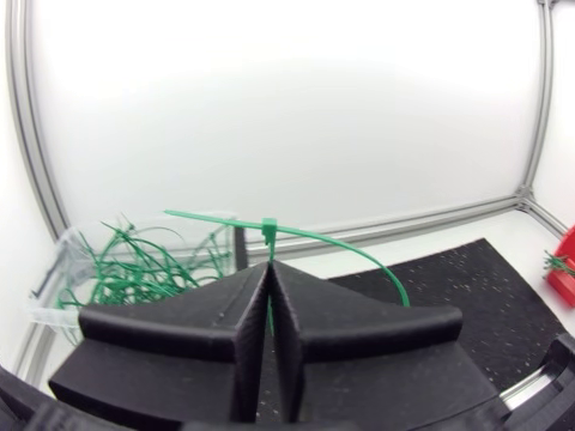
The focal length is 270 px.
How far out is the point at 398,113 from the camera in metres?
0.48

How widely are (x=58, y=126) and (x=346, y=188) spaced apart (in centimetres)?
58.8

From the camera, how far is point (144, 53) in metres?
0.33

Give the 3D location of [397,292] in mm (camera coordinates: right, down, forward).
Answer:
(197, 140, 447)

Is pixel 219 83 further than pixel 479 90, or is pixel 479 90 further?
pixel 479 90

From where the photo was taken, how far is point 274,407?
0.28 meters

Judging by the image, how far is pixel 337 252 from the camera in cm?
57.1

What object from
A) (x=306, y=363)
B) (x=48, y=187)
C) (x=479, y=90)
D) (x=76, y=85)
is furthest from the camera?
(x=479, y=90)

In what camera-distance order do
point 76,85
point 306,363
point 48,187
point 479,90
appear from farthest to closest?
point 479,90
point 48,187
point 76,85
point 306,363

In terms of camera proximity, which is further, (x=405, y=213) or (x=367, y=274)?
(x=405, y=213)

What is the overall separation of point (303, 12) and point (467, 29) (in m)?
0.40

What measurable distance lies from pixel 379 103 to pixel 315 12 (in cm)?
20.7

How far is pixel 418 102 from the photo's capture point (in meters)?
0.48

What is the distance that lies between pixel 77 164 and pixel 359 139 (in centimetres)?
54.9

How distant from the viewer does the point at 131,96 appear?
36.3 cm

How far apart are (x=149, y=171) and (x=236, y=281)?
1.457ft

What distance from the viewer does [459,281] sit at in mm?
453

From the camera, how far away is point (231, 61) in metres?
0.38

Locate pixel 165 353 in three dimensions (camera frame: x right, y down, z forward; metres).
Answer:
(-0.019, 0.023, 0.037)

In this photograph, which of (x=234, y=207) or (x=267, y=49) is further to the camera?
(x=234, y=207)

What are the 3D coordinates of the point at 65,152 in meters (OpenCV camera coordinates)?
(-0.416, -0.111, 0.375)

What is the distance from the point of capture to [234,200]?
51.0 cm

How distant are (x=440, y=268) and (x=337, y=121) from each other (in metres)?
0.36
